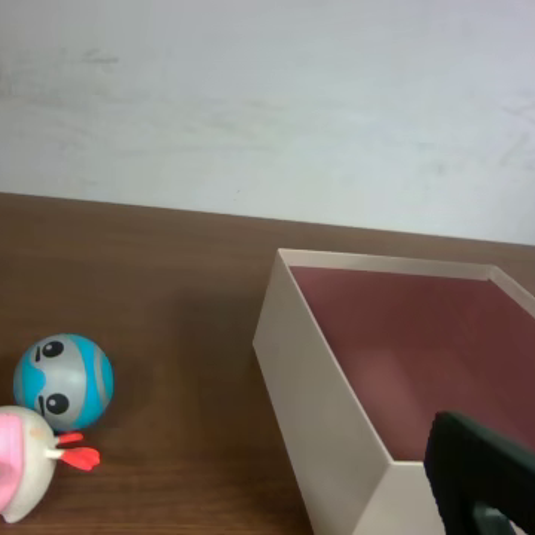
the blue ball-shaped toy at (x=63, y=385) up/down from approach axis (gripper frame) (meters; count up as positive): -0.105
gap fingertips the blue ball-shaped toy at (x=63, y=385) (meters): 0.193
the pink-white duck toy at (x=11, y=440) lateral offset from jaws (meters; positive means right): -0.092
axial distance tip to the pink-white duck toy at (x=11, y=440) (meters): 0.102
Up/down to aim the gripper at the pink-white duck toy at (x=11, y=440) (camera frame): down
